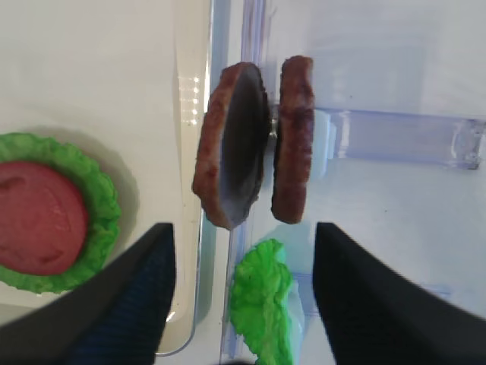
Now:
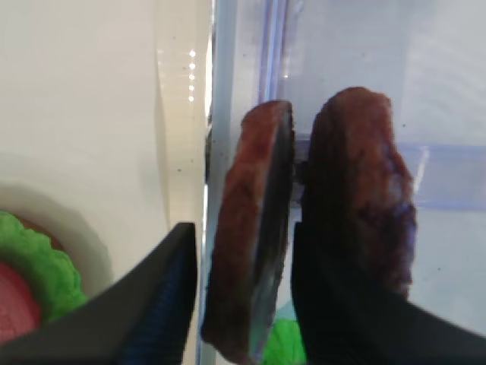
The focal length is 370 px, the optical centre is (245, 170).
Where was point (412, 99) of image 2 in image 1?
[353, 76]
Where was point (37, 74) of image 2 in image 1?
[97, 54]
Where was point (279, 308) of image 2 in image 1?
[259, 235]
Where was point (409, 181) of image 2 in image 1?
[311, 97]
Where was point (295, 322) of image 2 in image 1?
[269, 241]
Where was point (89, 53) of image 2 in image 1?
[132, 41]
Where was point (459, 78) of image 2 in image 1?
[385, 62]
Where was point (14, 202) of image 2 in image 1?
[74, 144]
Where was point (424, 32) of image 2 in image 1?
[359, 29]
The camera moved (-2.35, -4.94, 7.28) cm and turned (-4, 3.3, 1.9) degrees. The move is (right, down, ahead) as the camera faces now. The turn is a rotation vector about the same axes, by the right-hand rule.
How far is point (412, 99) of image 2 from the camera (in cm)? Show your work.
Same point in image 1: (353, 76)
Lens distortion: small
Corrected for the turn = (353, 76) rotated by (4, -3.3, -1.9) degrees = (329, 46)
Disparity in x = 329 - 412 = -83 px
Pixels from centre = 329 - 245 = 84 px
Depth = (focal length * move right - pixels from centre * move ahead) / disparity = (370 * (-2.35) - 84 * 7.28) / (-83) = (-869.5 - 611.52) / (-83) = -1481.02 / (-83) = 17.8 cm
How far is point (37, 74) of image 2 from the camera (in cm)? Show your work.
Same point in image 1: (97, 54)
Lens distortion: small
Corrected for the turn = (97, 54) rotated by (4, -3.3, -1.9) degrees = (63, 27)
Disparity in y = 27 - 74 = -47 px
Pixels from centre = 27 - 170 = -143 px
Depth = (focal length * move down - pixels from centre * move ahead) / disparity = (370 * (-4.94) - (-143) * 7.28) / (-47) = (-1827.8 - (-1041.04)) / (-47) = -786.76 / (-47) = 16.7 cm
